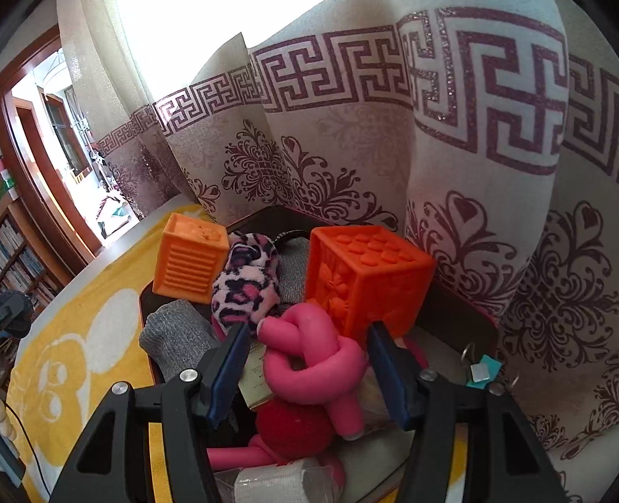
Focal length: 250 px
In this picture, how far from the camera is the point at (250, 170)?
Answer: 33.1 cm.
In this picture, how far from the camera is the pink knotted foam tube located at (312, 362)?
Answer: 9.5 cm.
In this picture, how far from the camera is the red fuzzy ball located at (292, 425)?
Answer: 9.2 cm.
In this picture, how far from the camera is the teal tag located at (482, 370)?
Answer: 8.5 cm.
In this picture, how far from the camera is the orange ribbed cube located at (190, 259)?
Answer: 17.3 cm.
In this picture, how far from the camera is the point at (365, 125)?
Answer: 14.4 cm.
